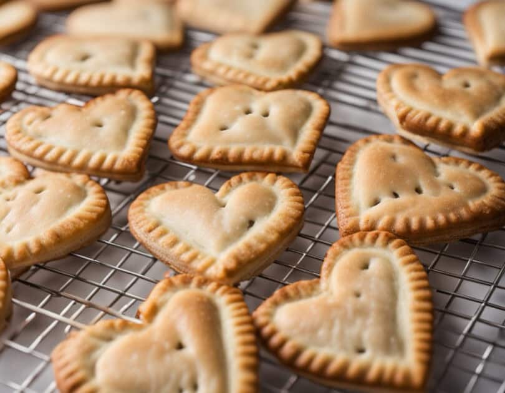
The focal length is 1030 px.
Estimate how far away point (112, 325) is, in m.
0.411
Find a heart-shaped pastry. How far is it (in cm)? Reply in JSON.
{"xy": [219, 224], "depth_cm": 44.8}
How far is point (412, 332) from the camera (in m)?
0.407
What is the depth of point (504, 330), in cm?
43.1
